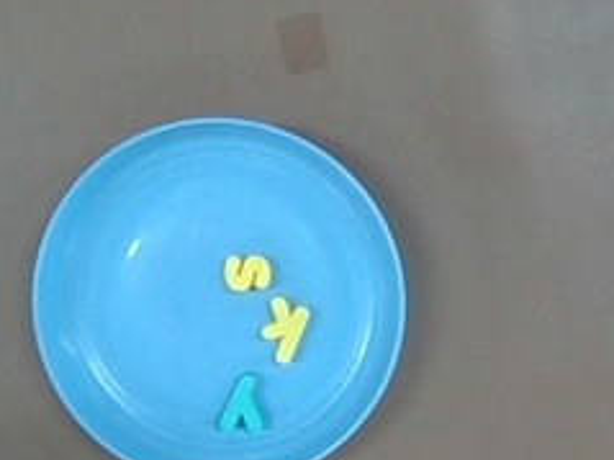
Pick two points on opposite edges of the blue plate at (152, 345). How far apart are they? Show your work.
Physical span ≈ 19.7 cm
Edge pixels: (34, 303), (404, 303)
Span in the image = 404 − 34 = 370 px
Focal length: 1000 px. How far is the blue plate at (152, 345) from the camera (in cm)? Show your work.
Depth = focal length × physical span / span in the image = 1000 × 19.7 / 370 = 53.2 cm
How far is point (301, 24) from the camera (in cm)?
53.8
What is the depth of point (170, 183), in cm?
53.8
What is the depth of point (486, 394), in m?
0.564
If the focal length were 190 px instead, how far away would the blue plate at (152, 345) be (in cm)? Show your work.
Depth = focal length × physical span / span in the image = 190 × 19.7 / 370 = 10.1 cm
